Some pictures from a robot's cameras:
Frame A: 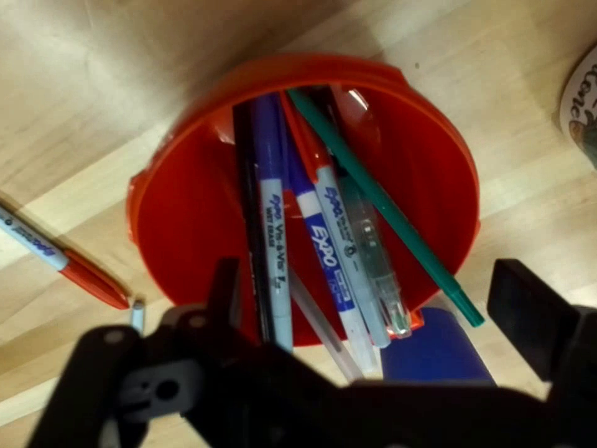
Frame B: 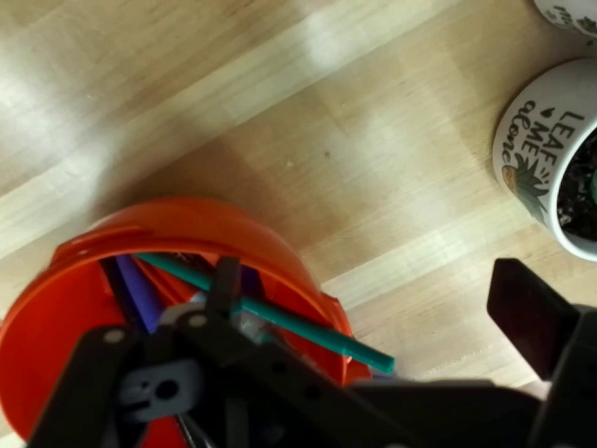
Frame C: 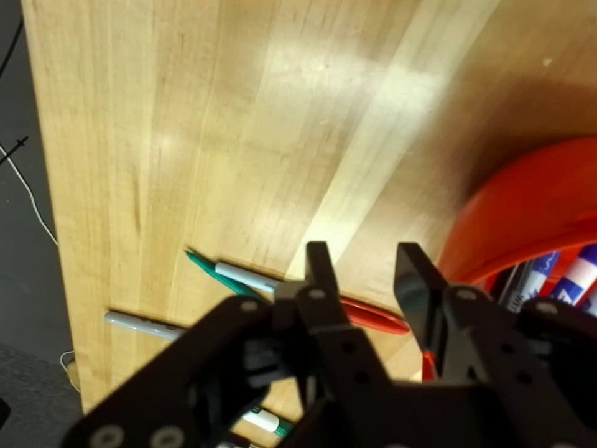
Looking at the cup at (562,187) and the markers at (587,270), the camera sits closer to the cup.
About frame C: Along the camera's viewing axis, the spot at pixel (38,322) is 267 centimetres out.
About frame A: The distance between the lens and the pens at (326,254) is 22 centimetres.
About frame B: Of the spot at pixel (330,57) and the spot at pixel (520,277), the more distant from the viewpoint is the spot at pixel (330,57).
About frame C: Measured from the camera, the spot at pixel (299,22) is 20 centimetres away.
